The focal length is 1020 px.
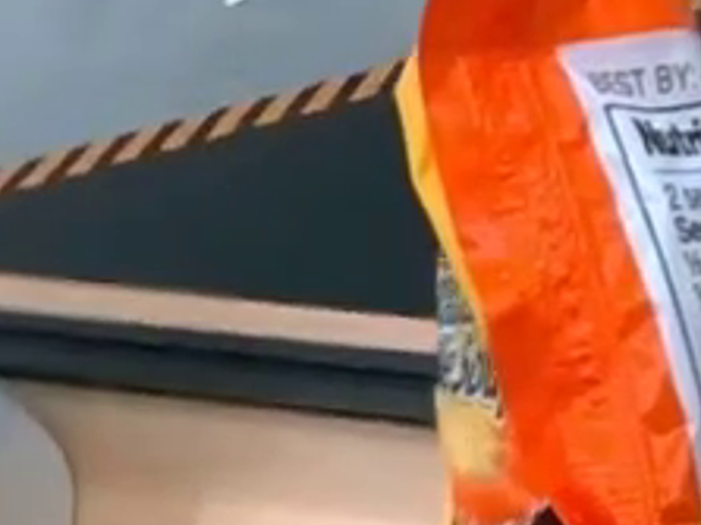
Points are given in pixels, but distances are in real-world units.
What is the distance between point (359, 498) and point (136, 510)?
75mm

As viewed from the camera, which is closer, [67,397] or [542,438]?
[542,438]

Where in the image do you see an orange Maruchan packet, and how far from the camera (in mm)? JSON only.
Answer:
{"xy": [583, 231], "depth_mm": 91}

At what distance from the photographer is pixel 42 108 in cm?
152.6

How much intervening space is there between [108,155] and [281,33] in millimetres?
301

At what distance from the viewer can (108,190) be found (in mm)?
1351

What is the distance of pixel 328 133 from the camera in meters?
1.341

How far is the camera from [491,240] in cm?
9.3

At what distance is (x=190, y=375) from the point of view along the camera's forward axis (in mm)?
348

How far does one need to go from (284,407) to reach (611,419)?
25.9cm

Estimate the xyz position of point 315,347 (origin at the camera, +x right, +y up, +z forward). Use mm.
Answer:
(-10, -28, 337)

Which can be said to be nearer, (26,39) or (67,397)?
(67,397)

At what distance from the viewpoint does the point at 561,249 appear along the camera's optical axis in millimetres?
91

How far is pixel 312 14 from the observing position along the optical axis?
4.903 feet

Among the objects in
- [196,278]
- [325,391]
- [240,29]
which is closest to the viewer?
[325,391]

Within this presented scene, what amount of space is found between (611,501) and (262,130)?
1303 millimetres

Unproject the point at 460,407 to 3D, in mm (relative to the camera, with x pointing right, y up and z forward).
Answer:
(11, -15, 103)

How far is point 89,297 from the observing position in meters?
0.368
